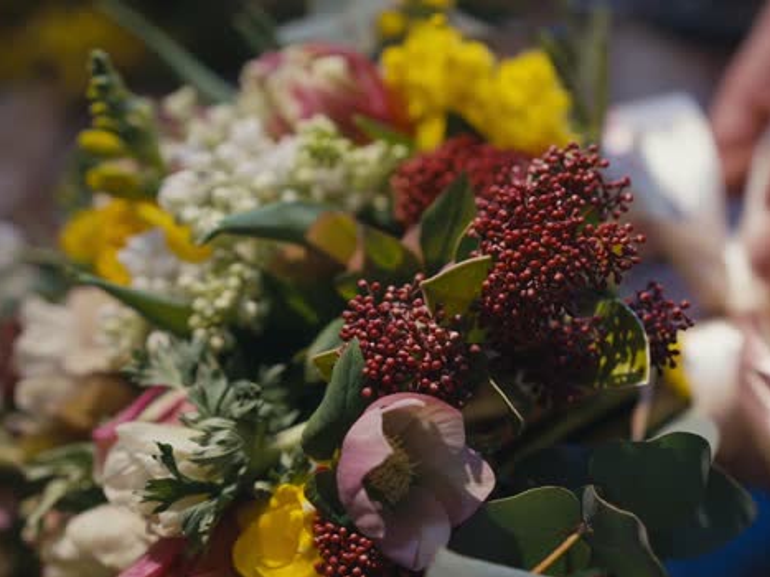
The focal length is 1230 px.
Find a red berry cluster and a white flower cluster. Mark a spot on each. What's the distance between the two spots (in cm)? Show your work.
Red berry cluster: at (563, 271), depth ≈ 31.8 cm
White flower cluster: at (267, 165), depth ≈ 39.0 cm
Difference in the image plane ≈ 10.2 cm
Depth difference = 39.0 − 31.8 = 7.2 cm
Total distance = √(difference in the image plane² + depth difference²) = √(10.2² + 7.2²) = 12.5 cm
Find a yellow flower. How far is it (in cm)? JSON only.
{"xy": [477, 89], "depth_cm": 41.7}
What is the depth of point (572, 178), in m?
0.33
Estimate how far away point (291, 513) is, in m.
0.33
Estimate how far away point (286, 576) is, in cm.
32.7
